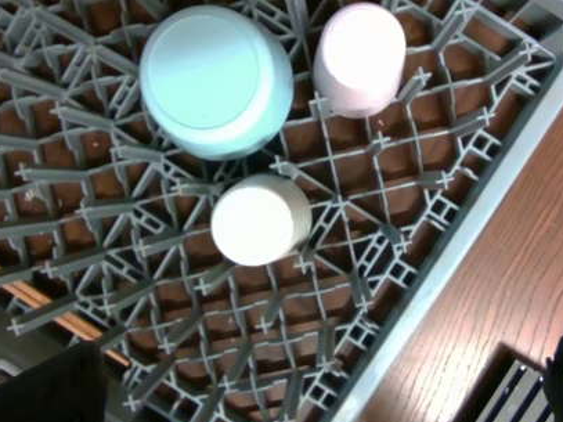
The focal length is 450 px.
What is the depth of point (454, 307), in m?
0.420
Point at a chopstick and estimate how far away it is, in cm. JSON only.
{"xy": [29, 296], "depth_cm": 41.3}
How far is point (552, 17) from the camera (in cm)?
35.4
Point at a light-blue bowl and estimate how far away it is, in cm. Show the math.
Location: (215, 64)
Opposite edges: (160, 25), (271, 136)
Apparent size = sqrt((271 - 160)^2 + (136 - 25)^2) = 157 px
True size ≈ 11.2 cm
Depth = focal length * true size / apparent size = 450 * 11.2 / 157 = 32.1 cm
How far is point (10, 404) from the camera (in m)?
0.071
